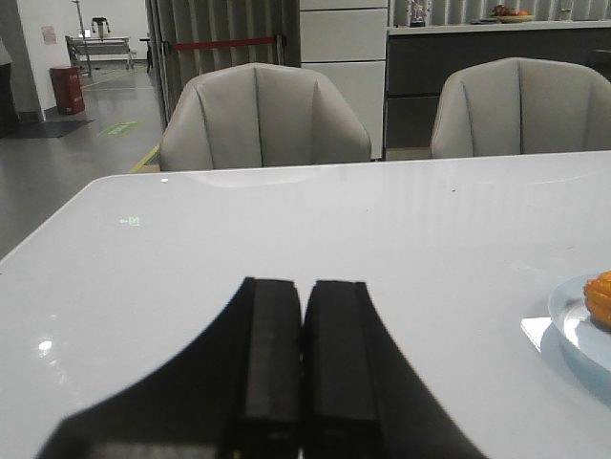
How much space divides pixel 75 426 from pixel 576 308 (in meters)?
0.480

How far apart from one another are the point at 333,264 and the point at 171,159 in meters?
0.614

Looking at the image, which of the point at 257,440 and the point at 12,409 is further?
the point at 12,409

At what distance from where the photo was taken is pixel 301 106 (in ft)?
3.751

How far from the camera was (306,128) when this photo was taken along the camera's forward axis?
1.146 meters

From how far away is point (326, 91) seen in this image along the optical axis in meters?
1.144

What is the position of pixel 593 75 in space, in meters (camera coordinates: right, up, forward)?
(0.641, 0.297, 1.054)

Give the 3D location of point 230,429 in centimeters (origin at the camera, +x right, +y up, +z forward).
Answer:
(-1.1, -3.1, 6.7)

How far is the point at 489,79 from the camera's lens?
1086 mm

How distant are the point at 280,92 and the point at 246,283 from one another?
1087mm

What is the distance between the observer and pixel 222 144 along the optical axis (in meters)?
1.125

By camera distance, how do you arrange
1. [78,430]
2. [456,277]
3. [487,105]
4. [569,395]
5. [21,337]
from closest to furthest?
[78,430] → [569,395] → [21,337] → [456,277] → [487,105]

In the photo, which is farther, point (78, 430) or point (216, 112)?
point (216, 112)

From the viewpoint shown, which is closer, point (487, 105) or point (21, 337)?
point (21, 337)

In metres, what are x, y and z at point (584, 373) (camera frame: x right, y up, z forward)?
(0.212, -0.125, 0.358)

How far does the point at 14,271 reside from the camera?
0.551 m

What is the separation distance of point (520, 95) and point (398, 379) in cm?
116.8

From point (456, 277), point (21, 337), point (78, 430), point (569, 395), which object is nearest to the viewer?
point (78, 430)

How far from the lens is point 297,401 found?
76 millimetres

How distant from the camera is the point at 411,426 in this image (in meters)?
0.070

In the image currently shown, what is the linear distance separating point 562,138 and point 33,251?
3.485 feet

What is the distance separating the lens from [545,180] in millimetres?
791
